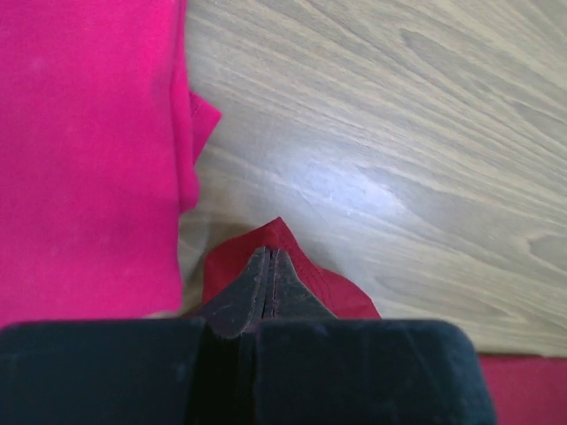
Does the spot at [397, 170] appear deeper in the image than the pink shirt located at [89, 150]?
1) No
2) Yes
2

Does the spot at [191, 212] appear deeper in the image than the spot at [535, 67]?
1) No
2) Yes
1

Does the spot at [336, 203] appear deeper in the image than the spot at [215, 310]?
1) No
2) Yes
2

Does the spot at [485, 216] appear deeper in the image than the spot at [83, 312]?
1) No
2) Yes
2

